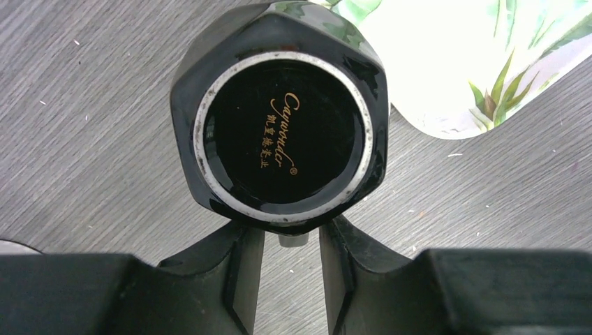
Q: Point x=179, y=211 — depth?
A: about 20.7 centimeters
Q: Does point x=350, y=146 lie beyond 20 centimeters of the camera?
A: no
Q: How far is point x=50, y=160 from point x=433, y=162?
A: about 24.9 centimeters
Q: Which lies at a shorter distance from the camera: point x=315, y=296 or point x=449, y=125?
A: point x=449, y=125
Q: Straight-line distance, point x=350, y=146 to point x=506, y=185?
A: about 18.5 centimeters
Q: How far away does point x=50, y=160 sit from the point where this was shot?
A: about 18.9 centimeters
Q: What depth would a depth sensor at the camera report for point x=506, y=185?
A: about 21.3 centimeters
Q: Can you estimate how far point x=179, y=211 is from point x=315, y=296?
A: about 12.5 centimeters
